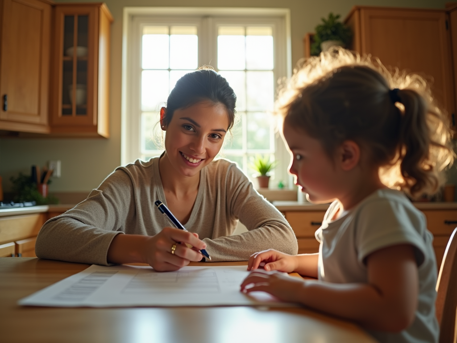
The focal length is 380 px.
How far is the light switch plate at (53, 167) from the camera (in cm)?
311.5
